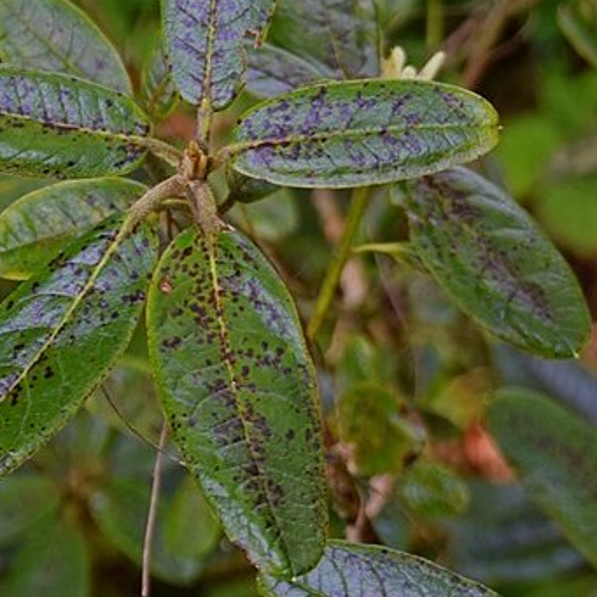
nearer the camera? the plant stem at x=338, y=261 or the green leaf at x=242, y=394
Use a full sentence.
Looking at the plant stem at x=338, y=261 and the green leaf at x=242, y=394, what sits nearer the lens is the green leaf.
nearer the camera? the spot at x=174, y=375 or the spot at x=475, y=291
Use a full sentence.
Looking at the spot at x=174, y=375 and the spot at x=475, y=291, what sits nearer the lens is the spot at x=174, y=375.
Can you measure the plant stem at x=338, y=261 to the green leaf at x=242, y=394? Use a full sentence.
The plant stem at x=338, y=261 and the green leaf at x=242, y=394 sit about 6.7 centimetres from each other.
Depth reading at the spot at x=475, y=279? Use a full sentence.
The distance between the lens and the spot at x=475, y=279 is 31.7 centimetres.
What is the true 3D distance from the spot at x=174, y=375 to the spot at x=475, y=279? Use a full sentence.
As the crow flies, the spot at x=174, y=375 to the spot at x=475, y=279 is 7.0 centimetres.
